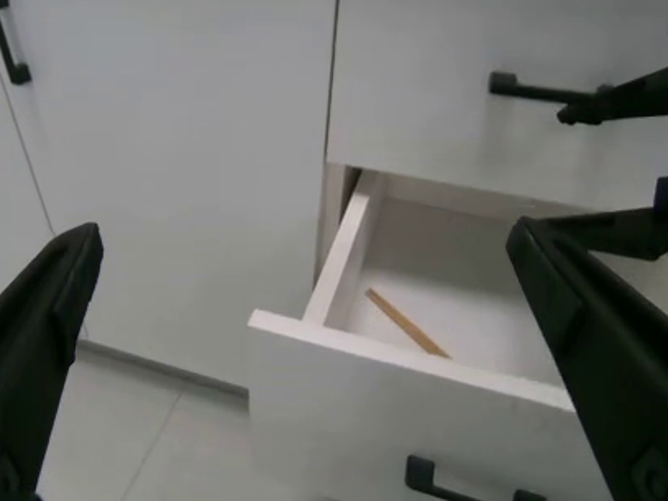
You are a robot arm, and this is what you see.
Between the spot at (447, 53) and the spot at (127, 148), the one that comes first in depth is the spot at (447, 53).
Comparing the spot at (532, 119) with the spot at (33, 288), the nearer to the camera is the spot at (33, 288).
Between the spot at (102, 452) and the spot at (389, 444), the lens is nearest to the spot at (389, 444).
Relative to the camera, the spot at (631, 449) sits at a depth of 0.093 m.
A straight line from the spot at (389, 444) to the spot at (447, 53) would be 0.319 m long.
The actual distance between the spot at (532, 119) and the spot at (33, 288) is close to 0.462 m.
